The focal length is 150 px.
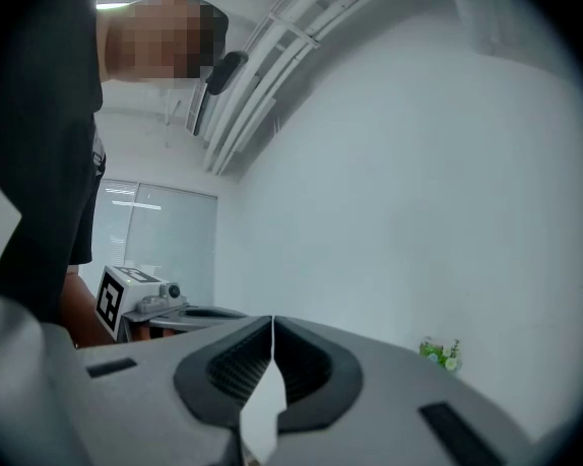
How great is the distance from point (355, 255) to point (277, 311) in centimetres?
75.8

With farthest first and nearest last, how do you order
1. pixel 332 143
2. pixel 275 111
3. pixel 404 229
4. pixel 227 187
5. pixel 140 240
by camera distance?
1. pixel 227 187
2. pixel 275 111
3. pixel 140 240
4. pixel 332 143
5. pixel 404 229

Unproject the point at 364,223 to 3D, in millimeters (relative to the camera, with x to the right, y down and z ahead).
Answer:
(352, -46, 710)

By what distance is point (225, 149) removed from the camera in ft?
5.43

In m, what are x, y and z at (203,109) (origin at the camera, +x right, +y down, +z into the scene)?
(-0.888, -1.306, 1.218)

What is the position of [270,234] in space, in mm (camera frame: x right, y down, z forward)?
(-183, 8, 1338)

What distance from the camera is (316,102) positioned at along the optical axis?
1.06m

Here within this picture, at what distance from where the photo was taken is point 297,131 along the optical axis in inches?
48.05

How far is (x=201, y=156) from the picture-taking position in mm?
1925

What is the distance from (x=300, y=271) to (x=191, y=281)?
1368 millimetres

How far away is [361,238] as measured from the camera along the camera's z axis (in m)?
0.71

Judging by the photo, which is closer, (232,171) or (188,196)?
(188,196)

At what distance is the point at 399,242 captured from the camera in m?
0.58

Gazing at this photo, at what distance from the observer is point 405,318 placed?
49.7 cm

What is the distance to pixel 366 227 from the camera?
0.70 m

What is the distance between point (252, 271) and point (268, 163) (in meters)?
1.14

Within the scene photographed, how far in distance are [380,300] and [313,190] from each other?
0.75m

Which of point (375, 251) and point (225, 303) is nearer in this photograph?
point (375, 251)

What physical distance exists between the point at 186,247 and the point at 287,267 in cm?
131.2

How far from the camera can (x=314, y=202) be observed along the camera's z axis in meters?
0.98

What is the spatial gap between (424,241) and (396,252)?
12.1 cm

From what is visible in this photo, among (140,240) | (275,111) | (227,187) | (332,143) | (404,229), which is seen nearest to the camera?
(404,229)

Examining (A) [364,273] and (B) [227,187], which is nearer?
(A) [364,273]
